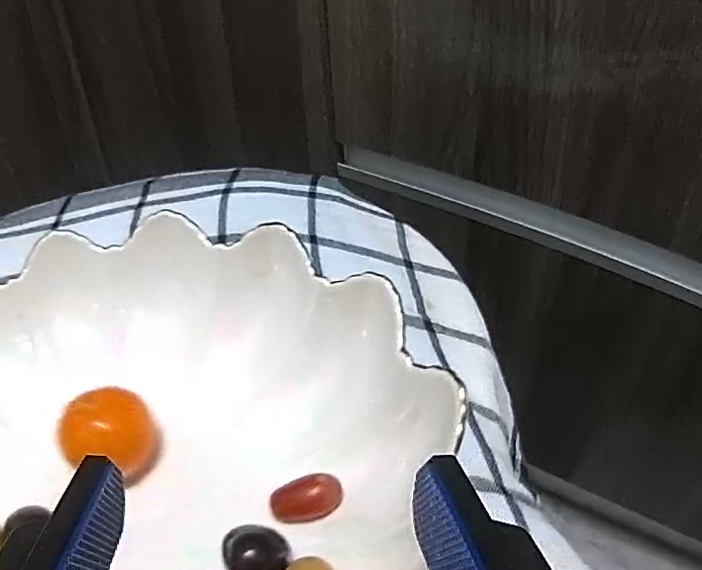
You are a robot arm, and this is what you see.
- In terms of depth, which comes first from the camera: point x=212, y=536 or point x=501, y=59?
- Point x=212, y=536.
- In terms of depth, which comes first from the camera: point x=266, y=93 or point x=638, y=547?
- Point x=266, y=93.
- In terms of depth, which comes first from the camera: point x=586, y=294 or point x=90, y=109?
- Point x=586, y=294.
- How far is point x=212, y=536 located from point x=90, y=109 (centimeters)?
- It's about 66.7cm.
